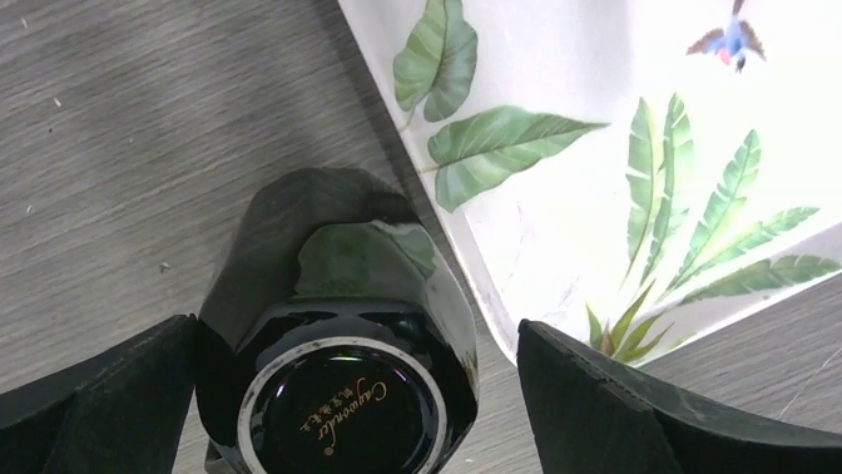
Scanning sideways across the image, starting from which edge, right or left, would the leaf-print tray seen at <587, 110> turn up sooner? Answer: right
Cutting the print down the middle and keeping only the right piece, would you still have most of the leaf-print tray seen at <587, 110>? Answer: yes
